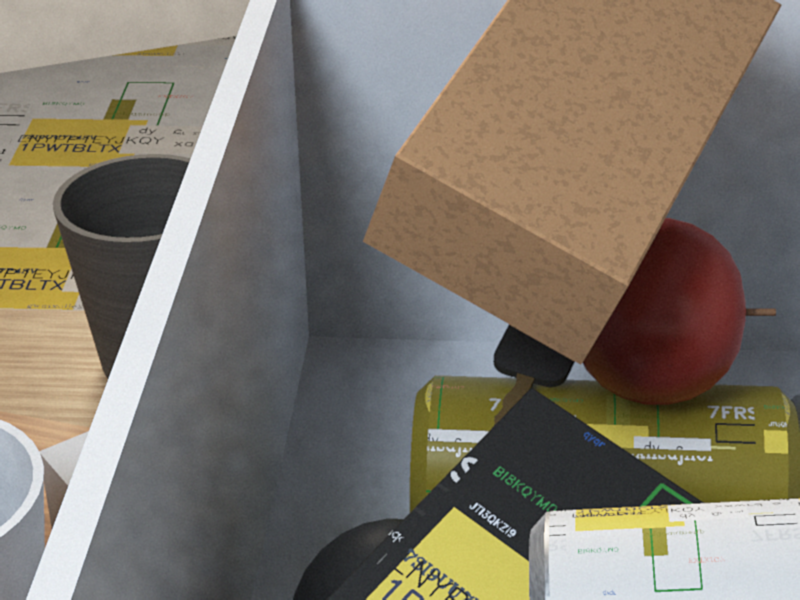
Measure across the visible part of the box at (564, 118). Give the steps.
True span ~ 7.6 cm
Edges: (463, 61), (682, 185)
Apparent span = sqrt((682 - 463)**2 + (185 - 61)**2) = 252 px
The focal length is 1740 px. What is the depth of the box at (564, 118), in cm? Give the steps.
Distance from the camera = focal length * true span / apparent span = 1740 * 7.6 / 252 = 52.5 cm
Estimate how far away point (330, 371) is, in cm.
71.9
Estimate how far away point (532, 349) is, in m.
0.605
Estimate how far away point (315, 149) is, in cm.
69.0
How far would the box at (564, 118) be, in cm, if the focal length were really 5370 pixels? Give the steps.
Distance from the camera = focal length * true span / apparent span = 5370 * 7.6 / 252 = 162.0 cm
